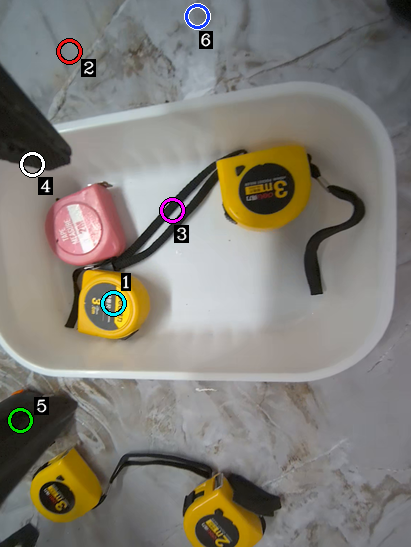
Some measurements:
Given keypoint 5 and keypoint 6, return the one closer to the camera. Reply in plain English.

Keypoint 5 sits closer.

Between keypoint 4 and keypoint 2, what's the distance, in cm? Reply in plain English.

About 19.6 cm, straight-line.

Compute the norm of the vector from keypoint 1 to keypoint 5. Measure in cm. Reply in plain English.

approx 11.9 cm

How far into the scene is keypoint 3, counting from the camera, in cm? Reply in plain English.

That's 20.5 cm.

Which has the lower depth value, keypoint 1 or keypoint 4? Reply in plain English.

Going with keypoint 4.

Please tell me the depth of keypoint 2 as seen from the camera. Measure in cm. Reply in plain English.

I'd say 21.0 cm.

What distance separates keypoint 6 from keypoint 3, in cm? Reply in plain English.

14.7 cm or so.

